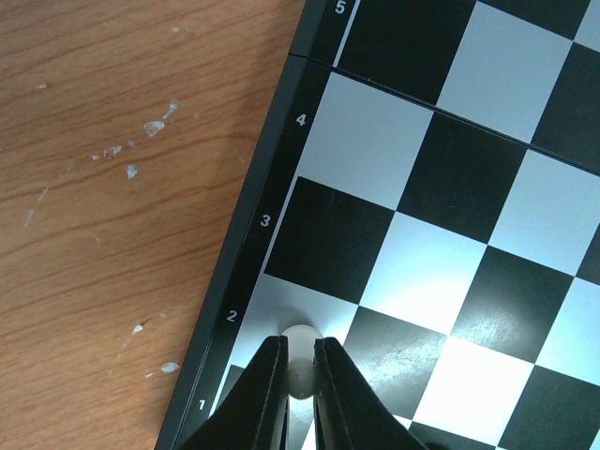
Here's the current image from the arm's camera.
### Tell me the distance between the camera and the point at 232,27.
11.8 cm

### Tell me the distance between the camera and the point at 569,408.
12.3 cm

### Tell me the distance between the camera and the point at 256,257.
11.2 cm

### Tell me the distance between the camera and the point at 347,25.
10.4 cm

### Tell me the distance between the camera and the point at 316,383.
8.8 cm

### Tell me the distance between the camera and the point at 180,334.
13.1 cm

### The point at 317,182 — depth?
11.0 cm

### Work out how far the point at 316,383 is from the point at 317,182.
5.6 cm

